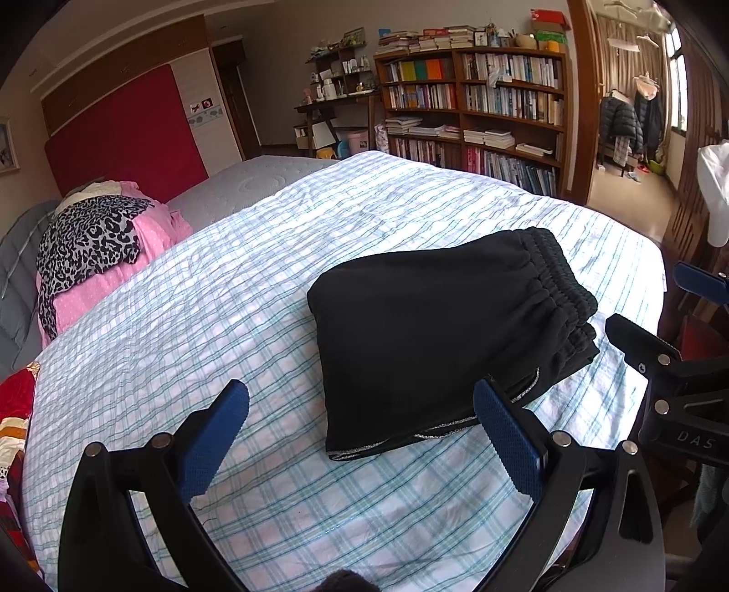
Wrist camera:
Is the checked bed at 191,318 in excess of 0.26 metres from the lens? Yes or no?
yes

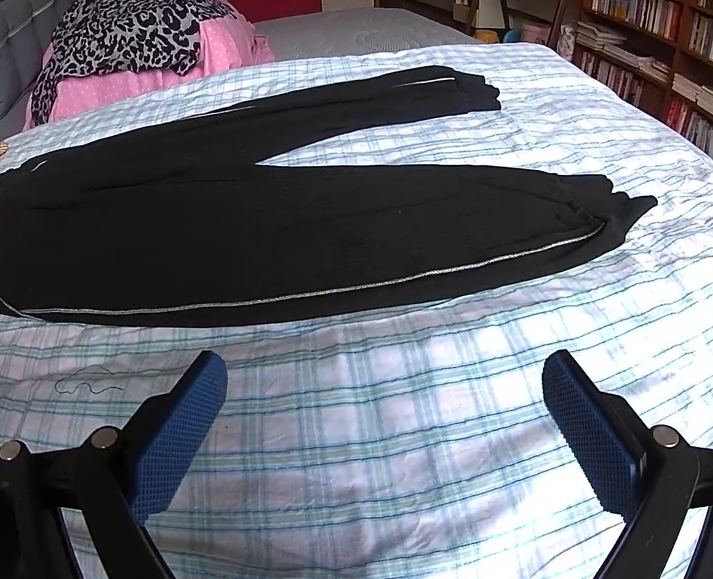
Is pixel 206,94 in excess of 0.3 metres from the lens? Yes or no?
yes

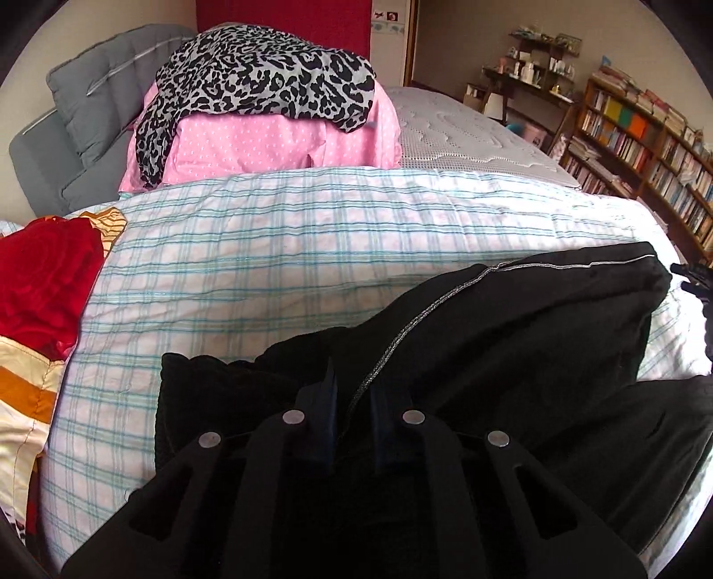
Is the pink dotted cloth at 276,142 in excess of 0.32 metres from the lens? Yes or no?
yes

